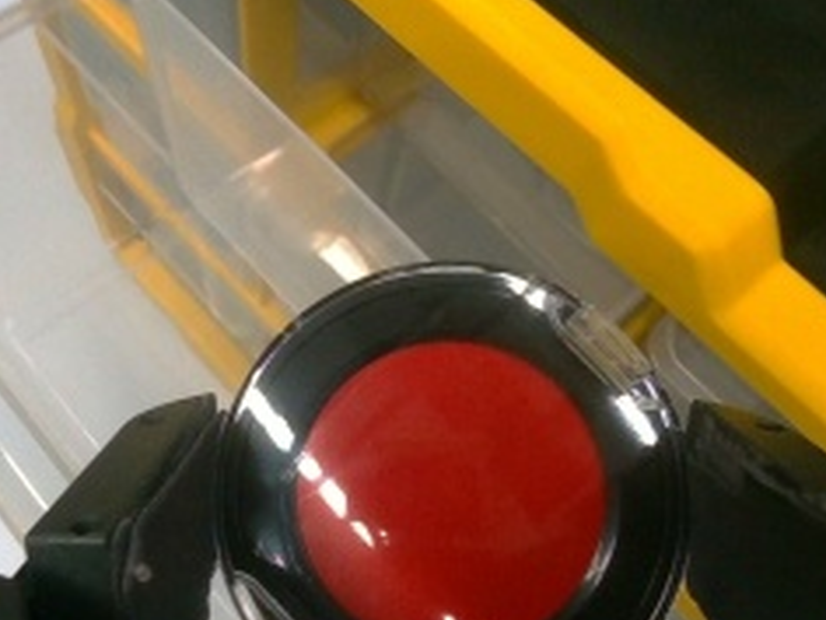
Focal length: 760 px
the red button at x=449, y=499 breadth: 0.03 m.
